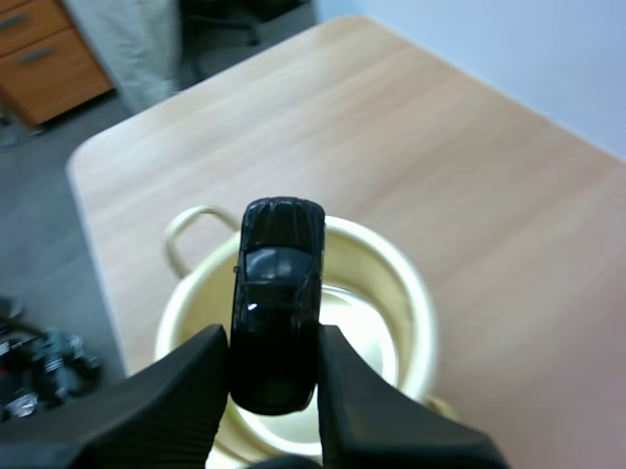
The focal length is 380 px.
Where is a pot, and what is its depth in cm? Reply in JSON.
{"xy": [396, 269], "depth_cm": 23.7}
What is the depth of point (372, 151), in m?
0.384
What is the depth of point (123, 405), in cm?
6.5
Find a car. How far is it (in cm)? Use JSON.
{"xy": [277, 302], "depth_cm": 11.1}
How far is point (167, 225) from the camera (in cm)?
37.7
